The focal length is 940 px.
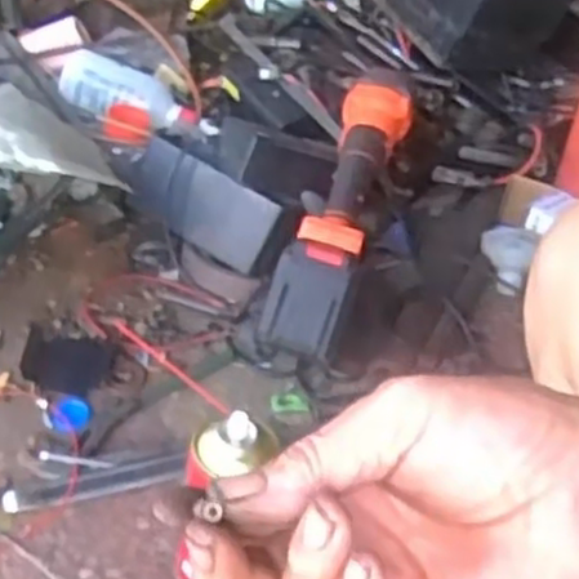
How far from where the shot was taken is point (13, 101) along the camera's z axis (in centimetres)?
94.6

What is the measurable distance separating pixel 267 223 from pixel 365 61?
0.353 metres

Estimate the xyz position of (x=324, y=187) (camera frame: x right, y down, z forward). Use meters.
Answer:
(0.038, -0.113, 1.033)

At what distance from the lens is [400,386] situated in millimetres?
285

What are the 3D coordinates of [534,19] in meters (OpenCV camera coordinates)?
(0.311, -0.344, 1.203)

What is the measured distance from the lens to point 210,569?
27.6 cm

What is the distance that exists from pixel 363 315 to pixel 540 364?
45.0 centimetres

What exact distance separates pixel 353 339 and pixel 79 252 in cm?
32.7

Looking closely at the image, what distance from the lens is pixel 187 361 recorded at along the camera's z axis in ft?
3.110

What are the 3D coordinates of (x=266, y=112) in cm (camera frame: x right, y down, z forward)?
(-2.9, -22.0, 115.8)

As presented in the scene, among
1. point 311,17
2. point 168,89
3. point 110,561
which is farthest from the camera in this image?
point 311,17

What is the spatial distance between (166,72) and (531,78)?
20.40 inches

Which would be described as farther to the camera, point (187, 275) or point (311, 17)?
point (311, 17)

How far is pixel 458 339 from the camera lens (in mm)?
977

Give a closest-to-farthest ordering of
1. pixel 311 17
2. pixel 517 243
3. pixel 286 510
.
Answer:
1. pixel 286 510
2. pixel 517 243
3. pixel 311 17

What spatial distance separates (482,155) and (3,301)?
0.592 m

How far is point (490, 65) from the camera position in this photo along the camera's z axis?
4.140 ft

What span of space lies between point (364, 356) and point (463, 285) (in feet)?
0.578

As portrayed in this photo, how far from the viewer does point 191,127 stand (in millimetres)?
1129

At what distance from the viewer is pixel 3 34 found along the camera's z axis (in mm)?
1187

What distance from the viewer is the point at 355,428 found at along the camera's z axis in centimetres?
28.3

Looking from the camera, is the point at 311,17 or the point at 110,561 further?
the point at 311,17

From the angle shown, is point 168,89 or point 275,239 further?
point 168,89
